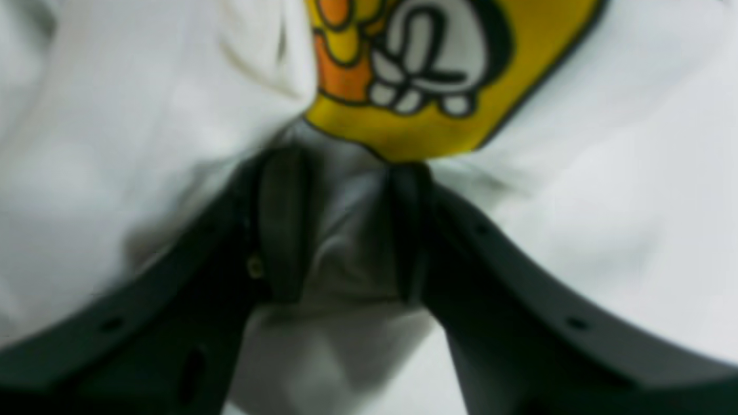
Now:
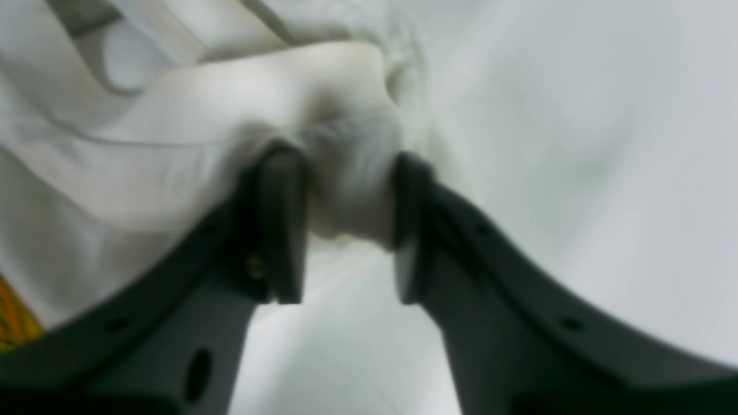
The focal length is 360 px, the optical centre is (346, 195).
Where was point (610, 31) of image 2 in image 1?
out of view
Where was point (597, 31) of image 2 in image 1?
out of view
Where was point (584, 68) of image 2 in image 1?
out of view
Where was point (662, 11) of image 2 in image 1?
out of view
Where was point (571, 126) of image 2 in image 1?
out of view
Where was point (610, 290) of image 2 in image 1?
out of view
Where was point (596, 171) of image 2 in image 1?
out of view
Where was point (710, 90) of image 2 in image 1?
out of view
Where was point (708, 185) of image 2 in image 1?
out of view
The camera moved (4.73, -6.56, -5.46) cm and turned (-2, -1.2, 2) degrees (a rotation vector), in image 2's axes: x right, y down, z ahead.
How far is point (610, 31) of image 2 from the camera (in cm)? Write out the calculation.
Match in image 1: out of view, so can't triangulate
Estimated depth ≈ 17.5 cm
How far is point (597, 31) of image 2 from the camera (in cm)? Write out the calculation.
Match in image 1: out of view, so can't triangulate
Estimated depth ≈ 17.5 cm
